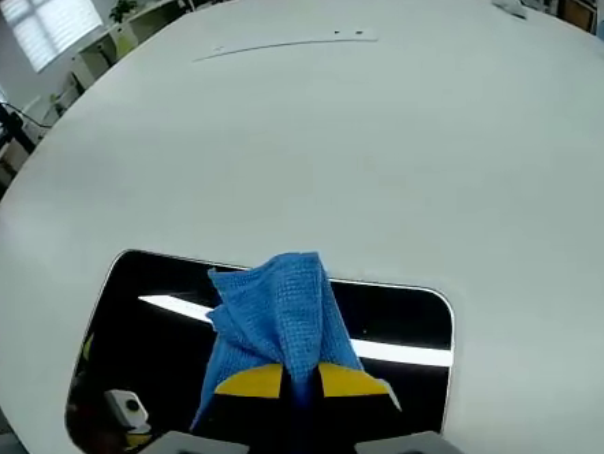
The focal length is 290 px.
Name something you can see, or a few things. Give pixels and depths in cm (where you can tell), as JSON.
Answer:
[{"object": "crumpled blue cloth", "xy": [278, 317], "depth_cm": 10.5}, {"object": "dark rectangular mirror", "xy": [155, 349]}, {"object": "large round white table", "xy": [406, 137], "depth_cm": 20.9}]

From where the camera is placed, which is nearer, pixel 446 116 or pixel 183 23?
pixel 446 116

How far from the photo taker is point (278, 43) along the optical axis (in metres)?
0.374

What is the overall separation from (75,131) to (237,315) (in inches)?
20.90

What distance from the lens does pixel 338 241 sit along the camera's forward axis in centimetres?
16.9

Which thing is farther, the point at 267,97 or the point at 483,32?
the point at 483,32

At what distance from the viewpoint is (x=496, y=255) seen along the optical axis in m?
0.144

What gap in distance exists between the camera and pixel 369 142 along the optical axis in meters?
0.211

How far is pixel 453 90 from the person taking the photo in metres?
0.239

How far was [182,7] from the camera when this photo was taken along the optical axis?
3063 mm

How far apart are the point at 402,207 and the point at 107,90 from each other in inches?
25.79

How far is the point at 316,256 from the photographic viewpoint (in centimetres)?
11.6

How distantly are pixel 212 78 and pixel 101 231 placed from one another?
0.818 ft

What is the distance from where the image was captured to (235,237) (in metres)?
0.184

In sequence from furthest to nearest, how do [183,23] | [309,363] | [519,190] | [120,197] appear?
[183,23] > [120,197] > [519,190] > [309,363]

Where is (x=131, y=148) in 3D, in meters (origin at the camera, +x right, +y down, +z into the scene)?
(-0.197, -0.094, 0.285)

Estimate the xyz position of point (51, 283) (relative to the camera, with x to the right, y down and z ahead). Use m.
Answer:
(-0.243, 0.053, 0.196)

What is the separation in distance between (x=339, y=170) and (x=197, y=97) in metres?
0.228
